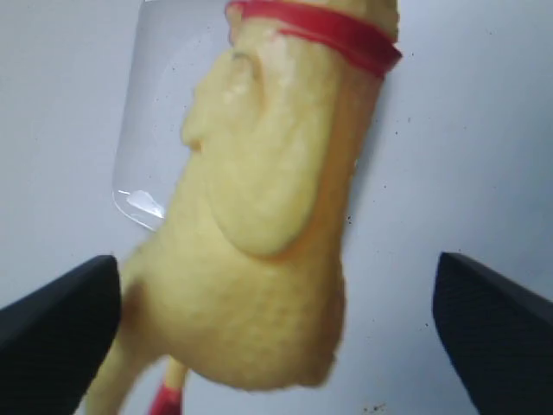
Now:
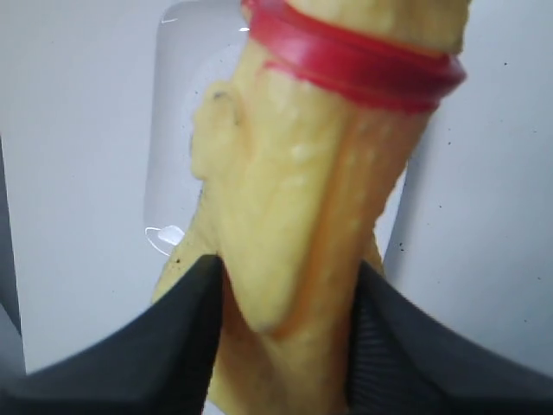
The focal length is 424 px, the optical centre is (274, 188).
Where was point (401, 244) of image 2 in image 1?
[349, 217]
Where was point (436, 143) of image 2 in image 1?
[386, 133]
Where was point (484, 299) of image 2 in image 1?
[413, 267]
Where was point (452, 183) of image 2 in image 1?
[396, 168]
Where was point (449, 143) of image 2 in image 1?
[396, 133]
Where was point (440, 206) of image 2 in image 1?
[384, 186]
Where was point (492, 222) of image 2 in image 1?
[425, 202]
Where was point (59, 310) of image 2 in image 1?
[14, 271]
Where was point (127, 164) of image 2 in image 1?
[99, 131]
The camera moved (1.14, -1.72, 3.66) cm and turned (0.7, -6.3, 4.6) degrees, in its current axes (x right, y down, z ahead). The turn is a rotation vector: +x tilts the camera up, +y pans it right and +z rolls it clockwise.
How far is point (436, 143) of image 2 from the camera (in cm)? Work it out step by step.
Same point in image 1: (386, 133)
Lens distortion: small
Without the rotation = (386, 133) rotated by (-0.7, 6.3, -4.6) degrees = (432, 125)
Shift in y = 125 - 143 = -18 px
Pixels from centre = 125 - 188 = -63 px
Depth = (focal length * move down - pixels from centre * move ahead) / shift = (424 * (-1.72) - (-63) * 3.66) / (-18) = (-729.28 - (-230.58)) / (-18) = -498.7 / (-18) = 27.7 cm
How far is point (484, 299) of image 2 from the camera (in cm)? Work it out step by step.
Same point in image 1: (413, 267)
Lens distortion: small
Without the rotation = (413, 267) rotated by (-0.7, 6.3, -4.6) degrees = (474, 262)
Shift in y = 262 - 299 = -37 px
Pixels from centre = 262 - 188 = 74 px
Depth = (focal length * move down - pixels from centre * move ahead) / shift = (424 * (-1.72) - 74 * 3.66) / (-37) = (-729.28 - 270.84) / (-37) = -1000.12 / (-37) = 27.0 cm
